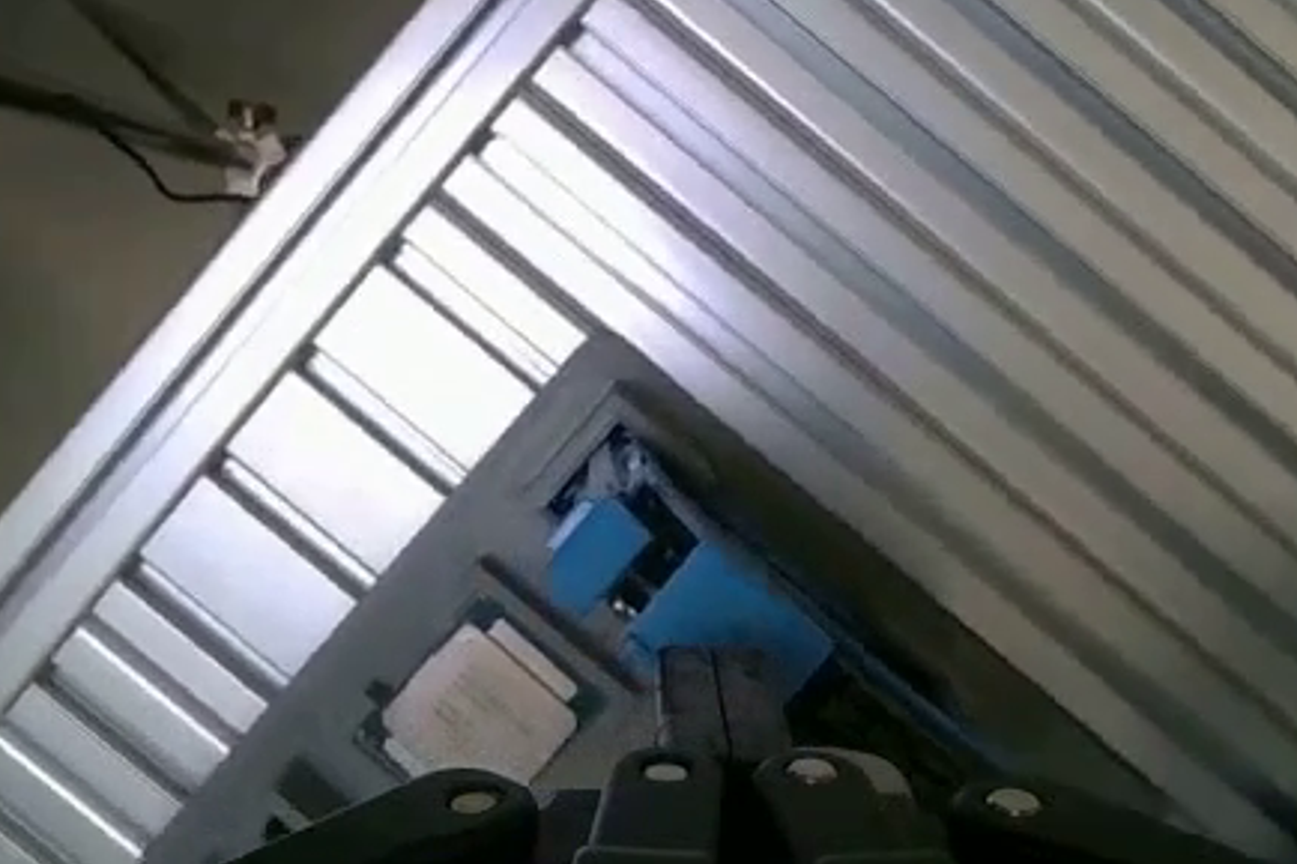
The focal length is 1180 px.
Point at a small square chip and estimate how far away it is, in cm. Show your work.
Position in the image: (470, 707)
Edges: (425, 663), (541, 770)
Span in pixels = √((541 - 425)² + (770 - 663)²) = 158 px
True span ≈ 4.3 cm
Depth = focal length × true span / span in pixels = 1180 × 4.3 / 158 = 32.1 cm
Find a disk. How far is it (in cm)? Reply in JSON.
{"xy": [641, 563], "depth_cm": 17.7}
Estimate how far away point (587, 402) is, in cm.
32.5
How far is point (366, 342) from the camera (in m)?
0.335
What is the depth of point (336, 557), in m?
0.335
